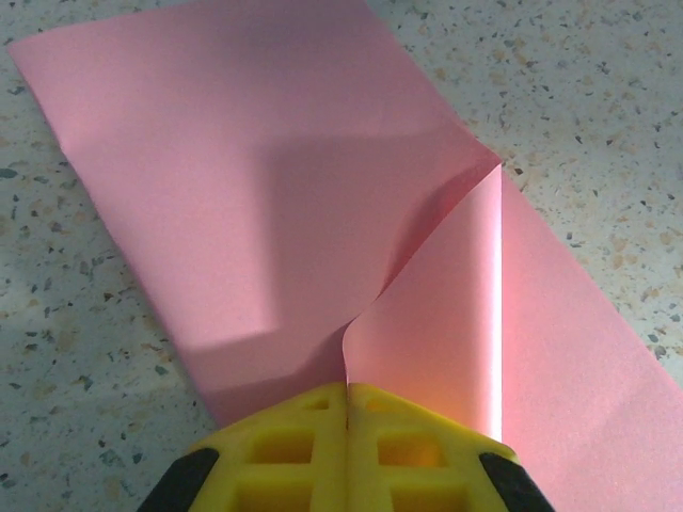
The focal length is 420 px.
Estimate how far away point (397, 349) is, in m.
0.099
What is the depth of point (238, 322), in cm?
10.0
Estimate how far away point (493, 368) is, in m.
0.099
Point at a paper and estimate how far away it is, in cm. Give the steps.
Location: (300, 205)
Opposite edges: (200, 392), (498, 159)
Size in the image = √((498 − 200)² + (392 − 159)²) = 378 px
Real size ≈ 9.9 cm
Distance from the camera = focal length × real size / size in the image = 420 × 9.9 / 378 = 11.0 cm
